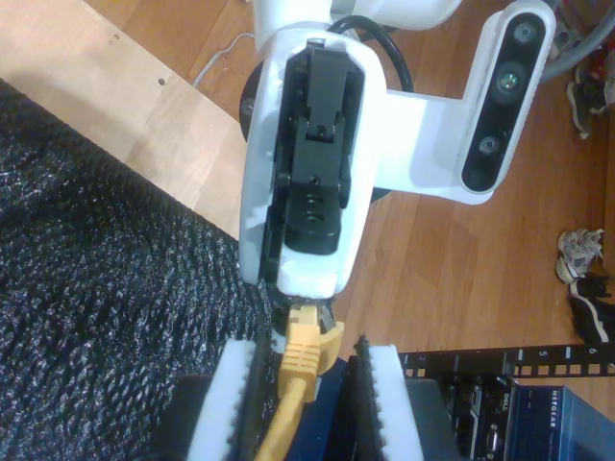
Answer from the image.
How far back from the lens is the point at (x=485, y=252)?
2390mm
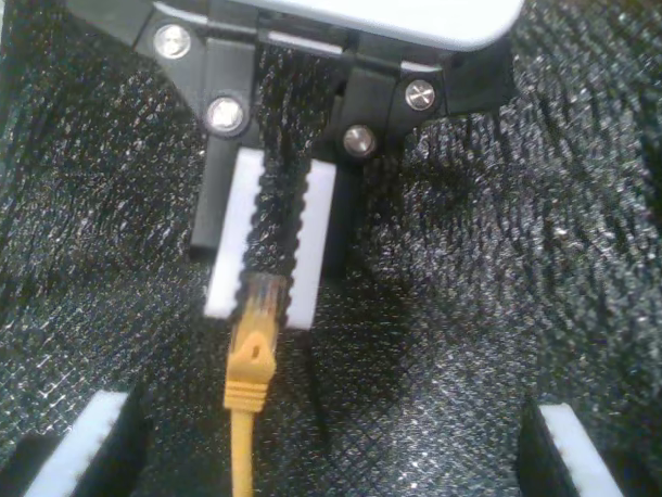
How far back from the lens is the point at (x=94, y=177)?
450mm
